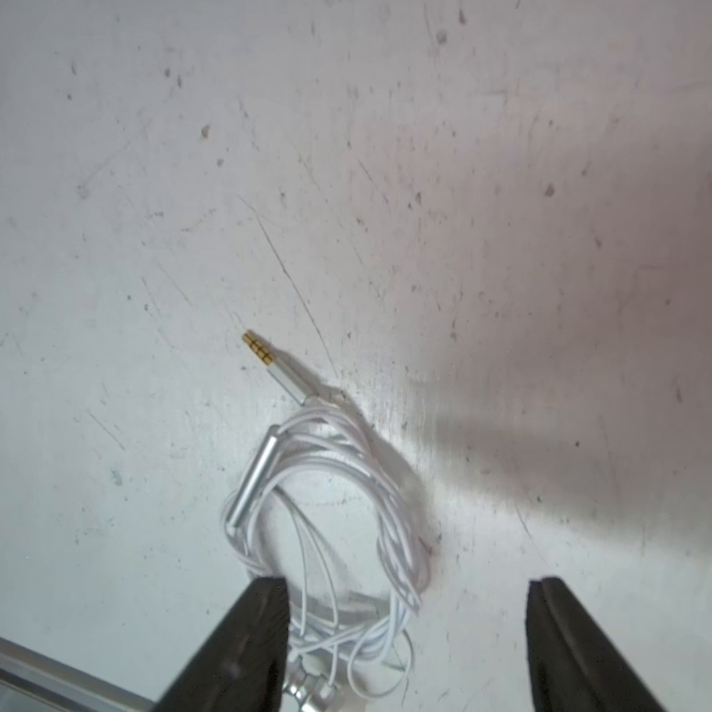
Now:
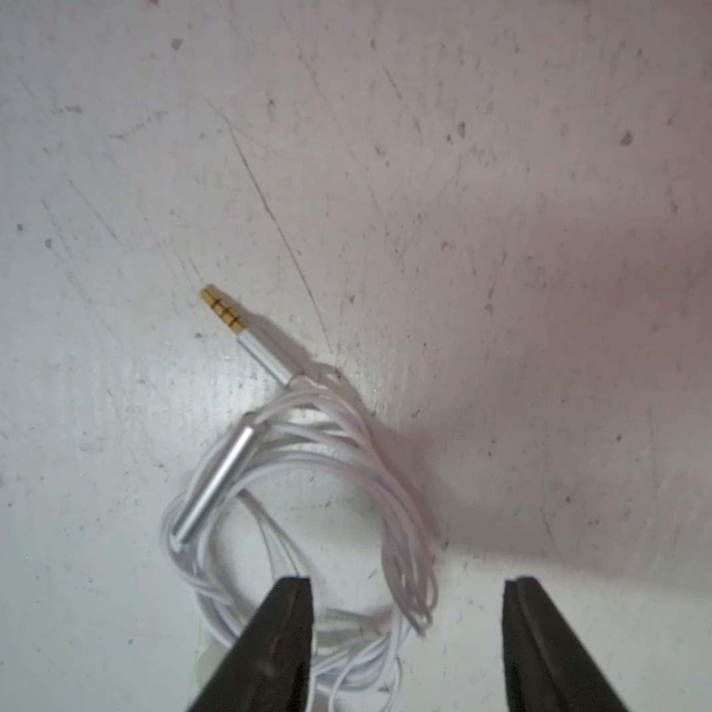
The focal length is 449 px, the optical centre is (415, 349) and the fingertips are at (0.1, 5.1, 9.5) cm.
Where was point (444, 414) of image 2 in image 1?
[427, 425]
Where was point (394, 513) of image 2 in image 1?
[386, 509]
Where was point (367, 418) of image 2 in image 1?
[366, 429]
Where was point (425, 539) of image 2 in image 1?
[417, 533]
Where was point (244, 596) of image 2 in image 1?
[286, 576]
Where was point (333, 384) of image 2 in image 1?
[341, 403]
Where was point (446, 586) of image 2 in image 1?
[442, 576]
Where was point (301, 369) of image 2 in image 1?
[315, 391]
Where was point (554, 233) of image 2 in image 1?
[499, 272]
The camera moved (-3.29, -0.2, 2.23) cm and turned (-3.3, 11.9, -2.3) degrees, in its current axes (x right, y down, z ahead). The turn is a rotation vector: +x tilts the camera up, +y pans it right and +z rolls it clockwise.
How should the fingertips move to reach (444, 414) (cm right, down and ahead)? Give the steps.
Match in image 1: (427, 425)
Lens distortion: small
Corrected for the turn = (427, 425) rotated by (3.3, -11.9, 2.3) degrees = (331, 398)
Parallax in x = 331 - 444 = -113 px
Pixels from centre = 331 - 415 = -84 px
Depth = (focal length * move right - pixels from centre * move ahead) / parallax = (449 * (-3.29) - (-84) * 2.23) / (-113) = (-1477.21 - (-187.32)) / (-113) = -1289.89 / (-113) = 11.4 cm
Right of the camera ≈ 0.7 cm
Down from the camera ≈ 1.5 cm
From the fingertips = (right, down, depth) - fingertips = (0.7, 1.5, 11.4) - (0.1, 5.1, 9.5) = (0.6, -3.6, 1.9) cm
Would the fingertips close on that exact spot? no
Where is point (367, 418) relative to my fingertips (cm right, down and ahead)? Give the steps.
Match in image 1: (366, 429)
Lens distortion: small
Corrected for the turn = (366, 429) rotated by (3.3, -11.9, 2.3) degrees = (266, 402)
Parallax in x = 266 - 367 = -101 px
Pixels from centre = 266 - 415 = -149 px
Depth = (focal length * move right - pixels from centre * move ahead) / parallax = (449 * (-3.29) - (-149) * 2.23) / (-101) = (-1477.21 - (-332.27)) / (-101) = -1144.94 / (-101) = 11.3 cm
Right of the camera ≈ -1.2 cm
Down from the camera ≈ 1.6 cm
From the fingertips = (right, down, depth) - fingertips = (-1.2, 1.6, 11.3) - (0.1, 5.1, 9.5) = (-1.3, -3.5, 1.8) cm
Would the fingertips close on that exact spot? no
